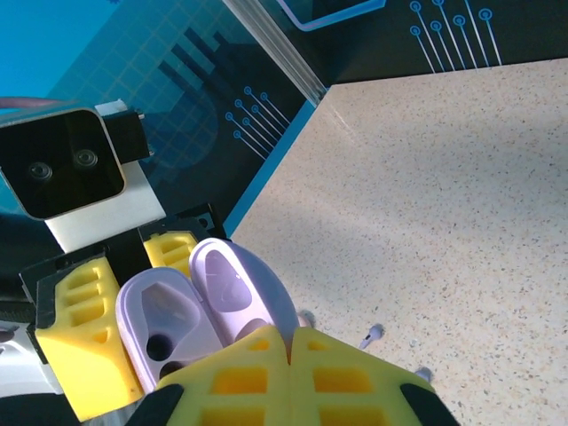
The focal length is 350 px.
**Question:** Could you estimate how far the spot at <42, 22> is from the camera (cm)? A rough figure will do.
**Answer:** 56 centimetres

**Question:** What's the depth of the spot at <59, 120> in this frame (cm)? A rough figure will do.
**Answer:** 14 centimetres

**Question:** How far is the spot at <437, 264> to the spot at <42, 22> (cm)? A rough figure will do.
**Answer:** 70 centimetres

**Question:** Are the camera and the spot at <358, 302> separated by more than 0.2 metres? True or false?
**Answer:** True

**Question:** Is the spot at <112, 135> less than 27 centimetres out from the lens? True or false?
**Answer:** True

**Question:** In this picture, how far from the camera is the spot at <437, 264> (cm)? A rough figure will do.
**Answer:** 41 centimetres

